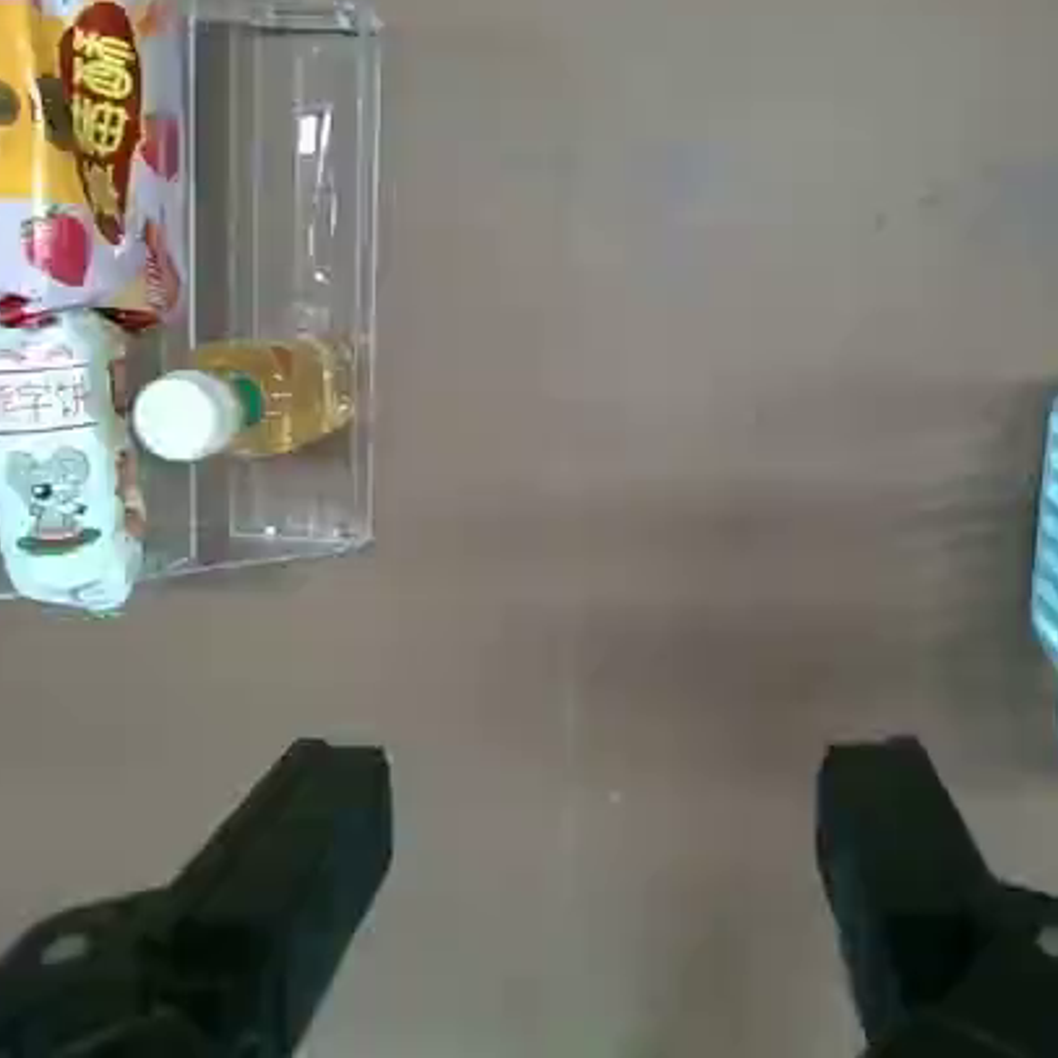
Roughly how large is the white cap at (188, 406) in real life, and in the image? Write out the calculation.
Physical size ≈ 4.0 cm
Edges: (188, 371), (188, 459)
Apparent size = 459 − 371 = 88 px
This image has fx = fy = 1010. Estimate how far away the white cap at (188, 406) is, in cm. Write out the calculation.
Depth = focal length × physical size / apparent size = 1010 × 4.0 / 88 = 45.9 cm
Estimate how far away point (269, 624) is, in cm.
63.4
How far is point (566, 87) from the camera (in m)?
0.59
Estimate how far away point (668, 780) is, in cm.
64.2
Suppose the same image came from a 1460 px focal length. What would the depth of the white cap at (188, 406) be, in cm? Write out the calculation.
Depth = focal length × physical size / apparent size = 1460 × 4.0 / 88 = 66.4 cm
